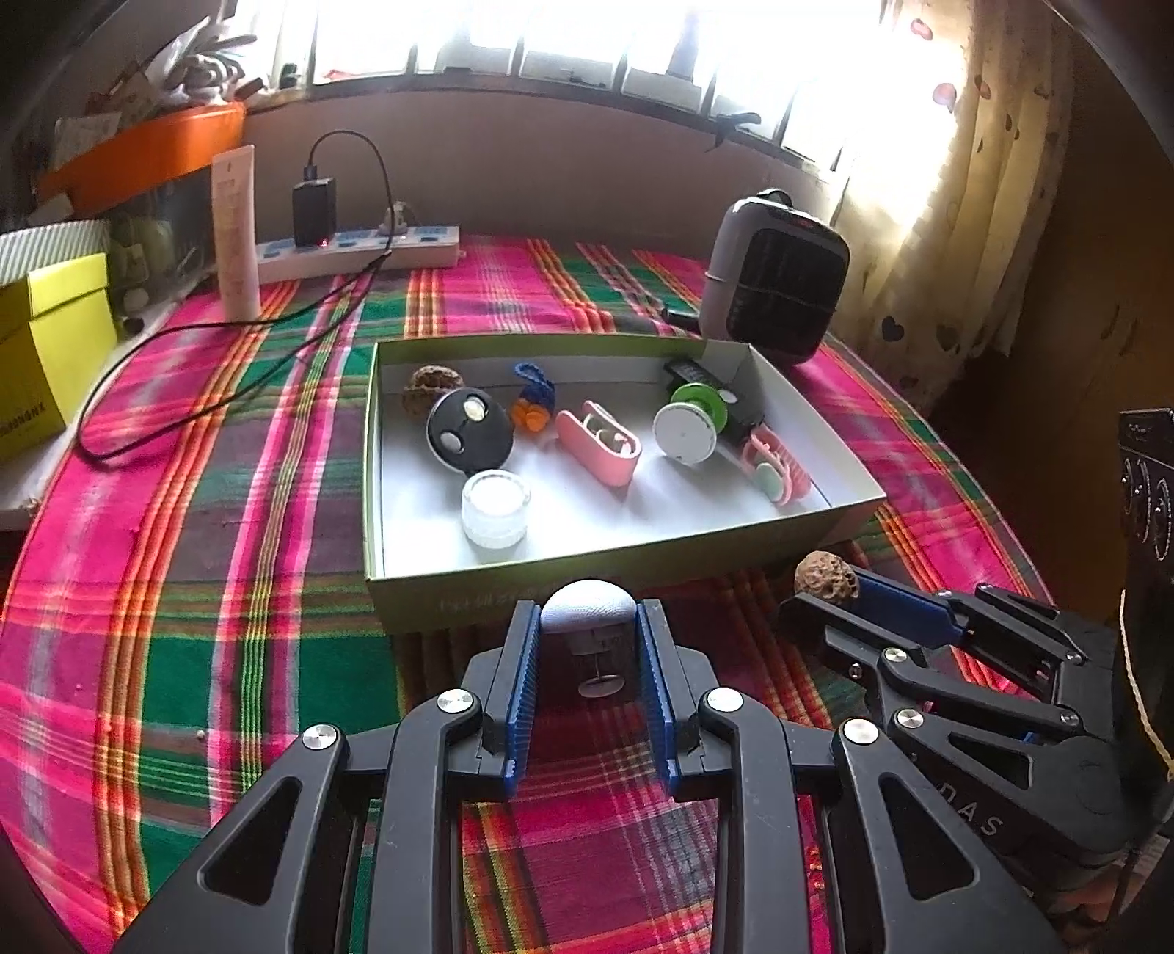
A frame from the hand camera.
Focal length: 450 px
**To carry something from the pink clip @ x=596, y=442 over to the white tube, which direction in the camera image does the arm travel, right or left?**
left

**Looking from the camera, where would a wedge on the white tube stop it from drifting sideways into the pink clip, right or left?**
right

